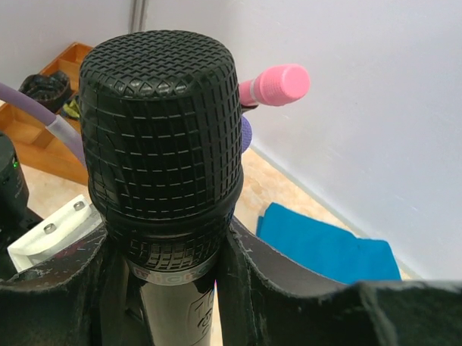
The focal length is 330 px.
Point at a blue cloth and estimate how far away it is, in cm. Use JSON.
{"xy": [346, 258], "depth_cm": 52.3}
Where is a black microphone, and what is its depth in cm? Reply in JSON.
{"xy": [161, 107], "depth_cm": 7.2}
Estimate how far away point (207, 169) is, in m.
0.084
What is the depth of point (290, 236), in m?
0.521
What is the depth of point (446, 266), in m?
0.562
